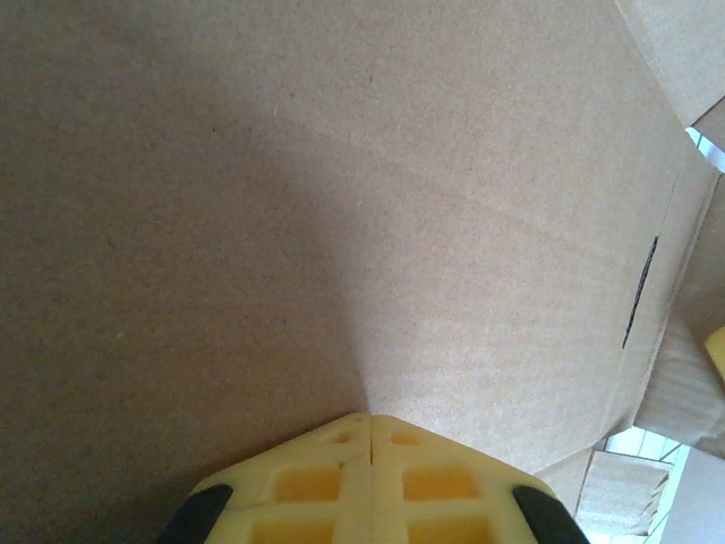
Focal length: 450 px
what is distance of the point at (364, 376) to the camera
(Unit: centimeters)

Roughly 9.2cm

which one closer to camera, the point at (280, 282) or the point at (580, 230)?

The point at (280, 282)

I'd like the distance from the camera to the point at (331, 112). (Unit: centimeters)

Roughly 7.1cm

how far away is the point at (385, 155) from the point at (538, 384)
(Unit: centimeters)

Roughly 11.5cm

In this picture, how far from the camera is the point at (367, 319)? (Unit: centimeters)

Roughly 8.8cm

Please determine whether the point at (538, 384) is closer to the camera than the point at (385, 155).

No

